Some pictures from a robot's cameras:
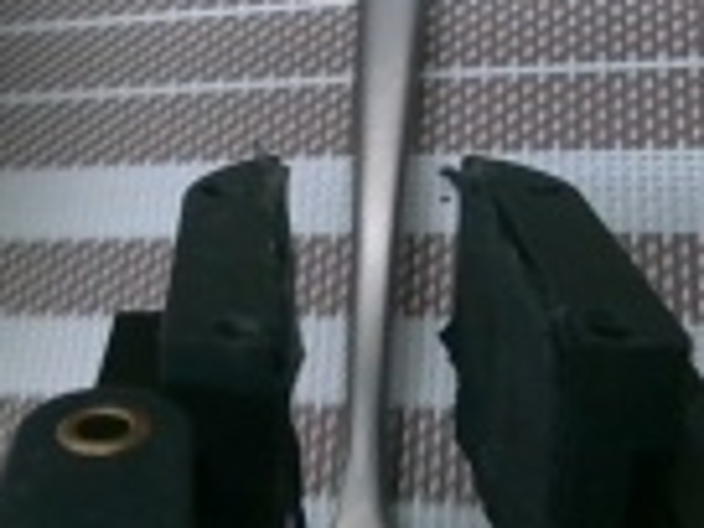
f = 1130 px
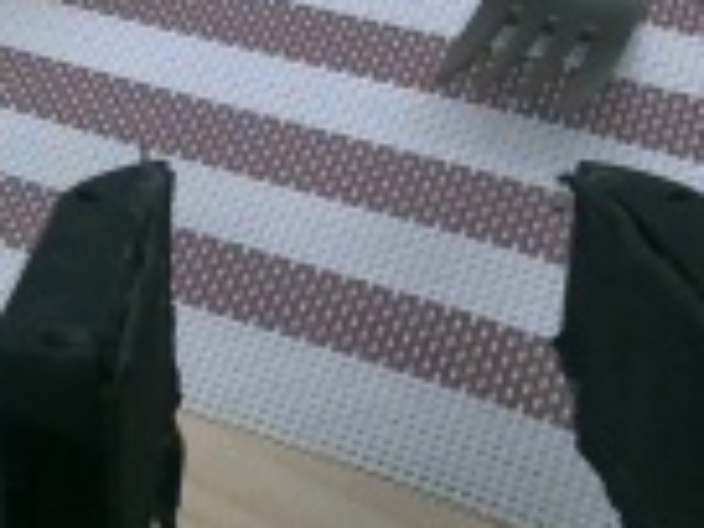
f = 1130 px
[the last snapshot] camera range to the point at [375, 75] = 17.9 centimeters
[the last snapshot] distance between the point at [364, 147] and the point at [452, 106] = 1.5 centimeters
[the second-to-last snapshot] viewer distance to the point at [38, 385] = 15.4 centimeters
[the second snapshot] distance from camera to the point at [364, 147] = 17.2 centimeters
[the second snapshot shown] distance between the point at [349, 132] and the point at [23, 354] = 10.9 centimeters
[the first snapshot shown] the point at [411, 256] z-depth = 14.7 centimeters
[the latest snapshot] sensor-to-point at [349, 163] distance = 17.1 centimeters
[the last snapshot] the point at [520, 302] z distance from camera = 15.9 centimeters
